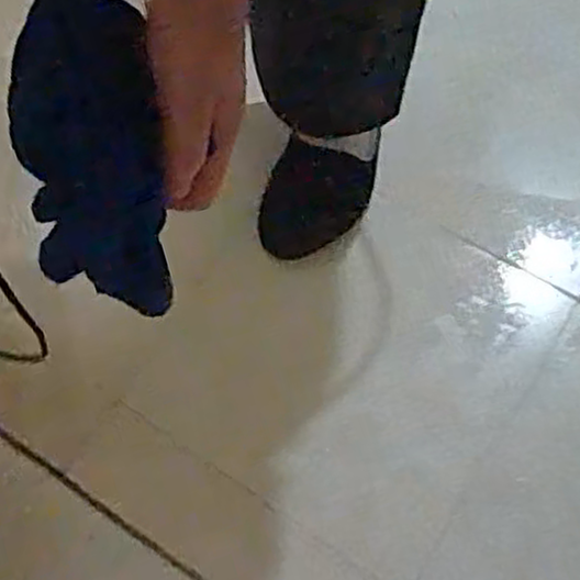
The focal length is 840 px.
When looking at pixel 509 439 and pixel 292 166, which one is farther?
pixel 292 166

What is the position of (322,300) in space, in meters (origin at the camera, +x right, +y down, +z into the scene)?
(0.029, 0.009, 0.759)

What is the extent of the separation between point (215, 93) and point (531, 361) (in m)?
0.453

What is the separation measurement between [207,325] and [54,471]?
0.178m

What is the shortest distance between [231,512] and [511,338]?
0.942ft

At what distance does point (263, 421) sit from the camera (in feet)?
2.399

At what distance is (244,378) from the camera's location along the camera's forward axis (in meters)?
0.747

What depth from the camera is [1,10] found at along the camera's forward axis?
97.5 cm

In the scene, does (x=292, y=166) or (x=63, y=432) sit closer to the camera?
(x=63, y=432)

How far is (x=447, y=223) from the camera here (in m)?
0.788

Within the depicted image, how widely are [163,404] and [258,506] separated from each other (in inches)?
4.80

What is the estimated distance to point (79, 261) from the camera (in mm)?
416

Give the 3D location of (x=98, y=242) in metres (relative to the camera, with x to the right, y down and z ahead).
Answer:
(-0.094, -0.024, 0.412)

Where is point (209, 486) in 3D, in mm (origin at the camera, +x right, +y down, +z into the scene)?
(-68, 165, 713)

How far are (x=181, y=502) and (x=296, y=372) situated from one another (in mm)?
145

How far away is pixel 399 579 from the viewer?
2.187 ft

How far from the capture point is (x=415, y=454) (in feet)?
2.310

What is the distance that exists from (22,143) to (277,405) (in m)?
0.392

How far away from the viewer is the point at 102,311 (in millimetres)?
762

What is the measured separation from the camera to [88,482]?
0.717 m
